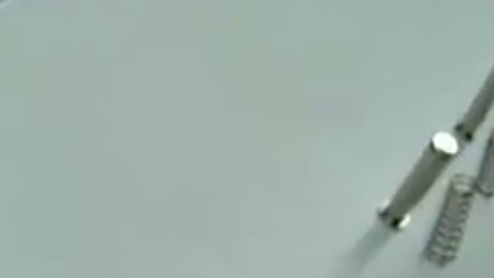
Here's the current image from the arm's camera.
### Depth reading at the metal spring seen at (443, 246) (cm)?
18.0 cm

